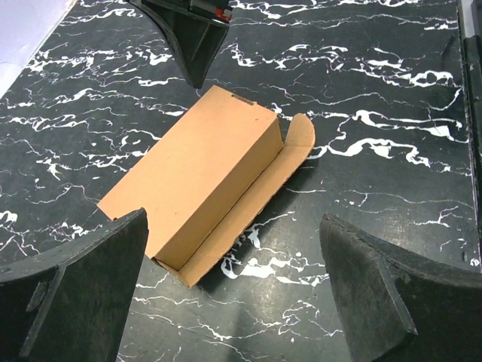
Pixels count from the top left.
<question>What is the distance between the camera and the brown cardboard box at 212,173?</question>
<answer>The camera sees the brown cardboard box at 212,173 at a depth of 10.9 inches.</answer>
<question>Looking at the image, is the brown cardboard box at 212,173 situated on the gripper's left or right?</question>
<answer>To reach the brown cardboard box at 212,173, the hand has to go left.</answer>
